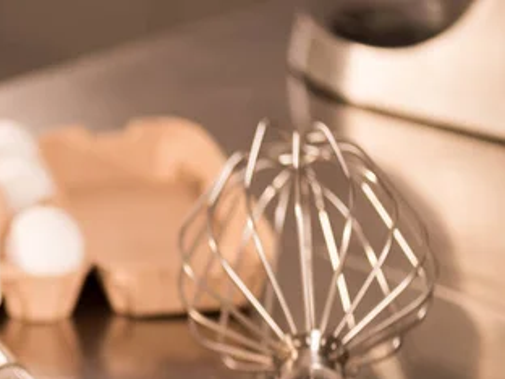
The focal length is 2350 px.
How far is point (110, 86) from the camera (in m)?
1.675
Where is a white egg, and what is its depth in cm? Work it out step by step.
Pixel: (46, 242)
Edges: (8, 234), (84, 251)
Size in the image = √((84 - 8)² + (251 - 234)²) = 78 px
True size ≈ 4.2 cm
Distance from the camera = focal length × true size / size in the image = 2350 × 4.2 / 78 = 126.5 cm
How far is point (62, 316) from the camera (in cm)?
129.4
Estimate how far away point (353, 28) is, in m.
1.642
